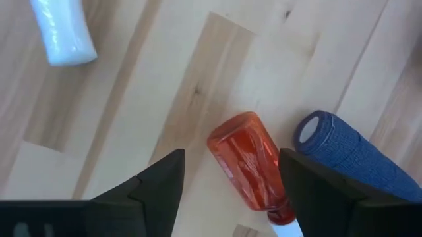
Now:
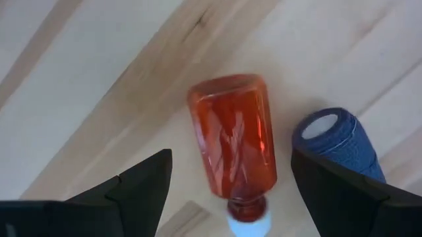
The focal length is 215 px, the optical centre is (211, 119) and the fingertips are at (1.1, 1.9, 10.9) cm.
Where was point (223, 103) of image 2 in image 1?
[233, 141]
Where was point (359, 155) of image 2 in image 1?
[345, 140]
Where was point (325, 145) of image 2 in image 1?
[317, 141]
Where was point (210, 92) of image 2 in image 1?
[222, 136]
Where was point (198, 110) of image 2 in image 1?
[218, 151]
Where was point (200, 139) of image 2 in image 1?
[227, 171]
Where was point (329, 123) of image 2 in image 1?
[314, 124]
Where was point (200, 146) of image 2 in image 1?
[229, 176]
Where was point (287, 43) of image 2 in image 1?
[260, 82]
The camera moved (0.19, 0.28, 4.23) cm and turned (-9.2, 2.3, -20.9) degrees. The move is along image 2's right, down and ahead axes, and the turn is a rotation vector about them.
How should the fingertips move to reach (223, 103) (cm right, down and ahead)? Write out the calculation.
Same point in image 1: (233, 141)
Lens distortion: small
With the camera's turn undone = (233, 141) rotated by (9.2, -2.3, 20.9) degrees = (221, 112)
Parallax in y = 112 − 103 = 9 px, too small to triangulate
Depth by eye ≈ 10.4 cm
Right of the camera = (x − centre x) × depth ÷ focal length = (223 − 211) × 10.4 ÷ 215 = 0.6 cm
Down from the camera = (y − centre y) × depth ÷ focal length = (103 − 119) × 10.4 ÷ 215 = -0.8 cm
From the fingertips = (right, down, depth) − fingertips = (0.6, -0.8, 10.4) − (1.1, 1.9, 10.9) = (-0.5, -2.7, -0.5) cm
Between the fingers? no
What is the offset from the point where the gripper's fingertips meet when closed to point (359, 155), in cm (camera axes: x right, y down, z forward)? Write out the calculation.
Same point in image 1: (345, 140)
Lens distortion: small
With the camera's turn undone = (345, 140) rotated by (9.2, -2.3, 20.9) degrees = (322, 149)
Parallax in x = 322 − 359 = -37 px
Pixels from centre = 322 − 211 = 111 px
Depth = (focal length × move right − pixels from centre × move ahead) ÷ parallax = (215 × 0.19 − 111 × 4.23) ÷ (-37) = (40.85 − 469.53) ÷ (-37) = -428.68 ÷ (-37) = 11.6 cm
Right of the camera = (x − centre x) × depth ÷ focal length = (359 − 211) × 11.6 ÷ 215 = 8.0 cm
Down from the camera = (y − centre y) × depth ÷ focal length = (155 − 119) × 11.6 ÷ 215 = 1.9 cm
From the fingertips = (right, down, depth) − fingertips = (8.0, 1.9, 11.6) − (1.1, 1.9, 10.9) = (6.9, 0.0, 0.7) cm
Between the fingers? no
